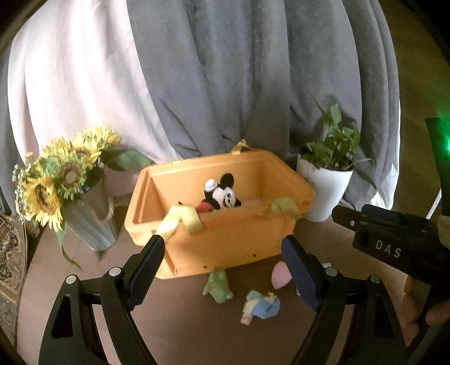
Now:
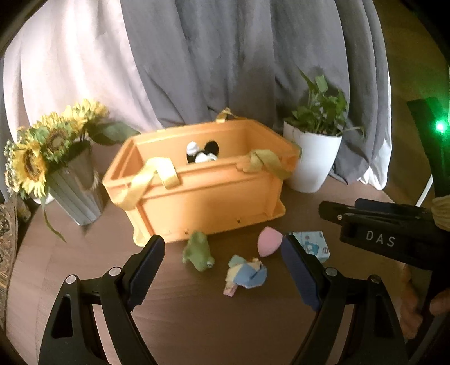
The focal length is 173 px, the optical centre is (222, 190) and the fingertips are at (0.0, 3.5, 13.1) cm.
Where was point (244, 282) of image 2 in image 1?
[261, 314]
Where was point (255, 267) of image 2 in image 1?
[271, 301]
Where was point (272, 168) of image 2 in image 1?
[290, 214]
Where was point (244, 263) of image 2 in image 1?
[261, 298]
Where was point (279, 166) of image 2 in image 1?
[296, 212]
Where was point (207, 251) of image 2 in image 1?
[226, 286]
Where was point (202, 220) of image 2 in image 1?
[220, 256]
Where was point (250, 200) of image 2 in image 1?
[265, 237]
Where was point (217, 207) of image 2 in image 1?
[235, 244]
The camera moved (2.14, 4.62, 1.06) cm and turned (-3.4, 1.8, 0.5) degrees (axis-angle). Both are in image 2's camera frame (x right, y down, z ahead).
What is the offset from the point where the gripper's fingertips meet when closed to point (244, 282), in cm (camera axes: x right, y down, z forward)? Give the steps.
In image 1: (261, 314)
Lens distortion: too large to triangulate
Depth by eye ~ 19.3 cm
Right of the camera ~ 2.8 cm
Down from the camera ~ 11.5 cm
Offset = (right, down, depth) - fingertips = (2.8, 11.5, 19.3) - (0.0, 3.5, 13.1) = (2.8, 8.0, 6.2) cm
Between the fingers? no
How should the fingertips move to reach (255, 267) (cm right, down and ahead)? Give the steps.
In image 1: (271, 301)
Lens distortion: too large to triangulate
Depth by eye ~ 20.2 cm
Right of the camera ~ 4.2 cm
Down from the camera ~ 9.8 cm
Offset = (right, down, depth) - fingertips = (4.2, 9.8, 20.2) - (0.0, 3.5, 13.1) = (4.2, 6.3, 7.1) cm
Between the fingers? no
